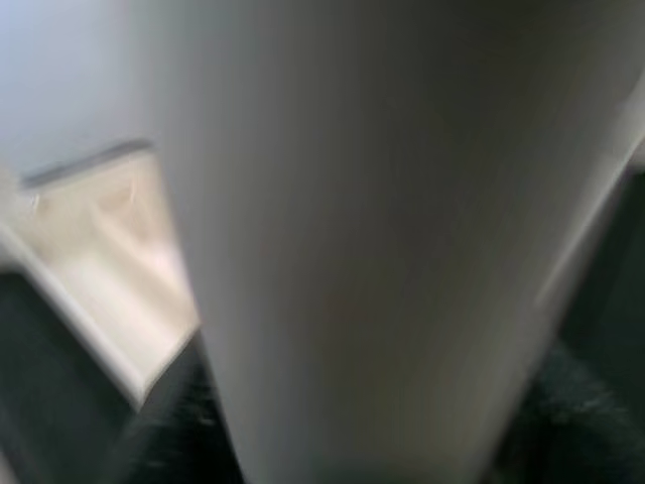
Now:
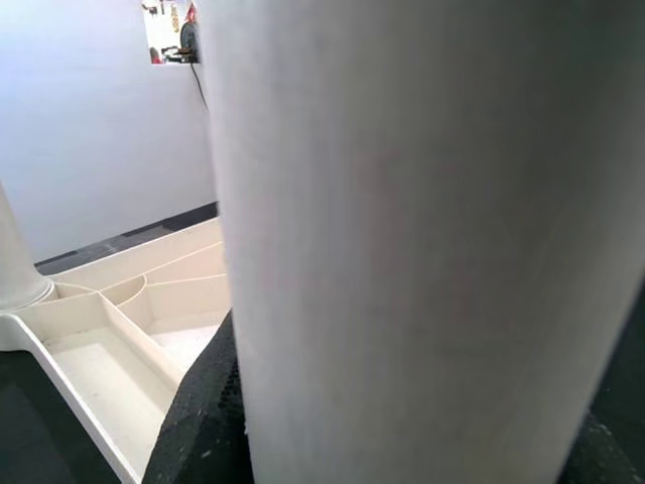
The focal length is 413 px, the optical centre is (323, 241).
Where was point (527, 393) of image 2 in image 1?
[472, 319]
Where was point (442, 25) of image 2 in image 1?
out of view
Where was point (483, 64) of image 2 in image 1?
out of view
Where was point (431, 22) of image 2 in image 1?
out of view
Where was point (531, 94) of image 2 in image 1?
out of view
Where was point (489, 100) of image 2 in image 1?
out of view
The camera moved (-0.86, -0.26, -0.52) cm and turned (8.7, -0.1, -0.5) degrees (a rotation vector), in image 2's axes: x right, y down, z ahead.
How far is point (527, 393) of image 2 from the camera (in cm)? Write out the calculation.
In image 1: (472, 319)
Lens distortion: small
With the camera's turn undone = (472, 319) rotated by (-8.7, 0.1, 0.5) degrees = (478, 388)
Parallax in x = 478 − 527 = -49 px
Pixels from centre = 478 − 323 = 155 px
Depth = (focal length × move right − pixels from centre × move ahead) / parallax = (413 × (-0.86) − 155 × (-0.52)) / (-49) = (-355.18 − (-80.6)) / (-49) = -274.58 / (-49) = 5.6 cm
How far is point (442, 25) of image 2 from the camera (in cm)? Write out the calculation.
In image 1: out of view, so can't triangulate
Depth by eye ≈ 3.6 cm
